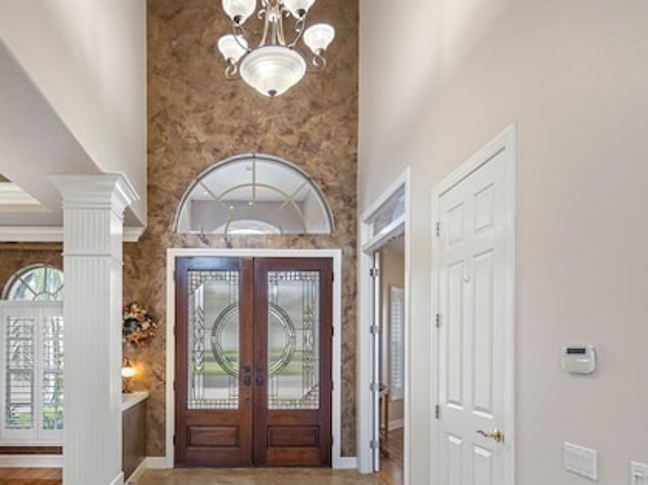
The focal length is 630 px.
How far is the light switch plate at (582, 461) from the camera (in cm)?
239.5
